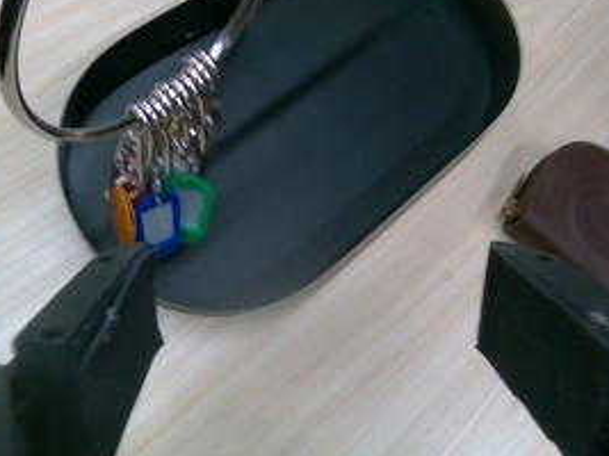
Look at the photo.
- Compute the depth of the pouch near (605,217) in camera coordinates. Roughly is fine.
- The pouch near (605,217) sits about 0.31 m away.
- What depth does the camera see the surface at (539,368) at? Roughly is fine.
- Depth: 0.08 m.
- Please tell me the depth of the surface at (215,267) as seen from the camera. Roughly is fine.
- It's about 0.25 m away.
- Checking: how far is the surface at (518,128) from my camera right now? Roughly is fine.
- 0.34 m or so.
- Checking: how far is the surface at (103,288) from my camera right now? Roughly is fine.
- Maybe 0.08 m.
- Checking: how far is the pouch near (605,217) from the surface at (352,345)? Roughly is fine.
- I get 0.17 m.
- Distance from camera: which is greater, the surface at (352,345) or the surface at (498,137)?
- I'd go with the surface at (498,137).
